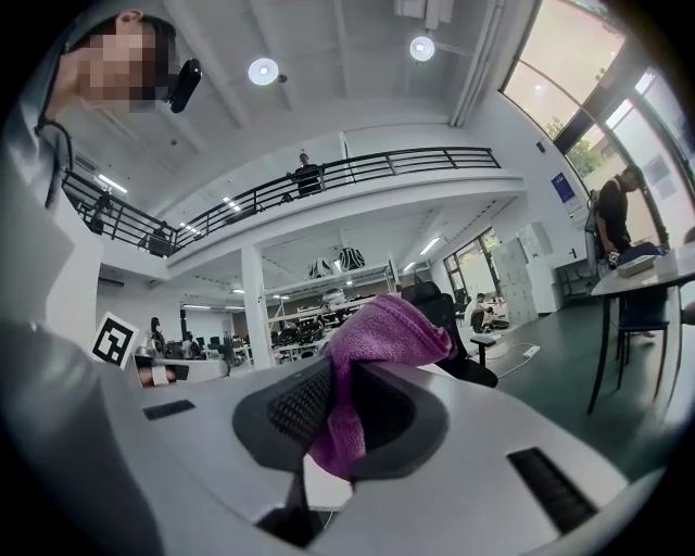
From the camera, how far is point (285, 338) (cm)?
219.4 cm

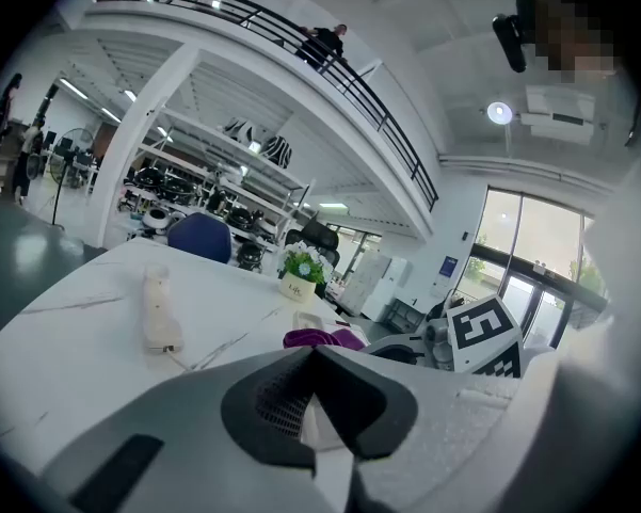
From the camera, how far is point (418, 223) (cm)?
312.4 cm

